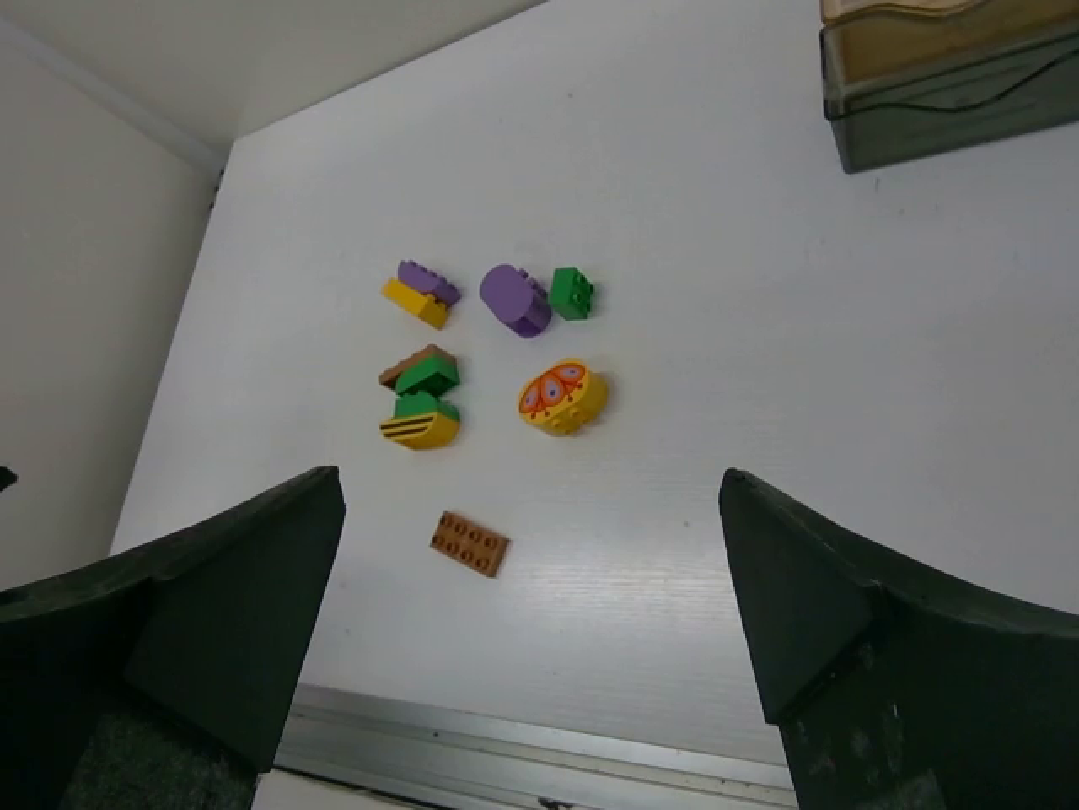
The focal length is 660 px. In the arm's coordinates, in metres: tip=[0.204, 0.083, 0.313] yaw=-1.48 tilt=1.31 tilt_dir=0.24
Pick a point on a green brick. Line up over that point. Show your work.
Green brick: pixel (570, 291)
Spot straight below the gripper: (805, 607)
Error right in the image ~ -0.136 m
Error up in the image ~ 0.239 m
Image right, in the arm's axes = (cos(yaw), sin(yaw)) = (cos(-1.48), sin(-1.48)) = (0.091, -0.996)
Image up, in the arm's axes = (-sin(yaw), cos(yaw)) = (0.996, 0.091)
Move = error right * image right + error up * image up = -0.136 * (0.091, -0.996) + 0.239 * (0.996, 0.091) = (0.226, 0.157) m
Goal = tip + move = (0.204, 0.083) + (0.226, 0.157) = (0.430, 0.240) m
Length of the move = sqrt(0.226**2 + 0.157**2) = 0.275 m
Lined up to begin with (within 0.02 m)? 0.275 >= 0.02, so no
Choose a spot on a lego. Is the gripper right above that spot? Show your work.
Lego: pixel (459, 539)
Spot straight below the gripper: (805, 607)
Error right in the image ~ -0.249 m
Error up in the image ~ 0.062 m
Image right, in the arm's axes = (cos(yaw), sin(yaw)) = (cos(-1.48), sin(-1.48)) = (0.091, -0.996)
Image up, in the arm's axes = (-sin(yaw), cos(yaw)) = (0.996, 0.091)
Move = error right * image right + error up * image up = -0.249 * (0.091, -0.996) + 0.062 * (0.996, 0.091) = (0.039, 0.254) m
Goal = tip + move = (0.204, 0.083) + (0.039, 0.254) = (0.243, 0.337) m
Length of the move = sqrt(0.039**2 + 0.254**2) = 0.257 m
Lined up (within 0.02 m)? 0.257 >= 0.02, so no
